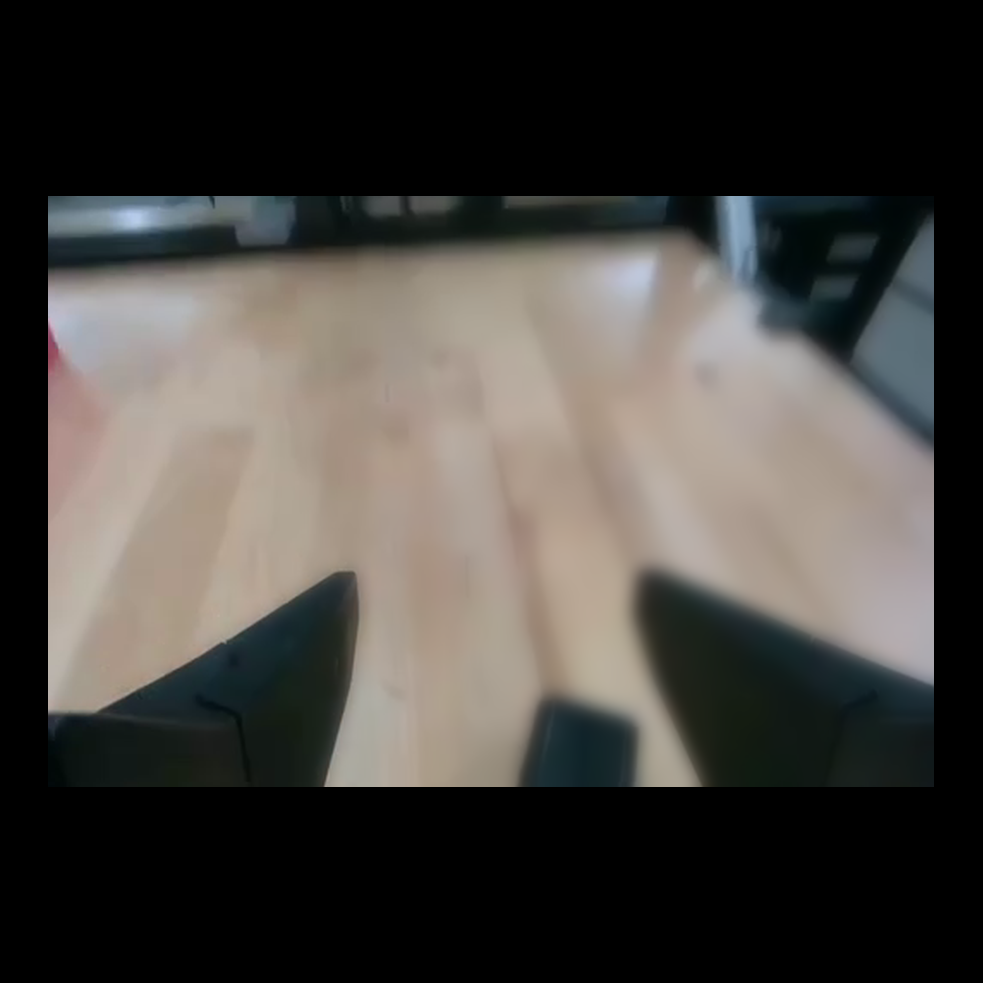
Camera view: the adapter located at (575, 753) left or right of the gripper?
Right.
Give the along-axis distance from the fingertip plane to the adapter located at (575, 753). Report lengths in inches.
1.9in.
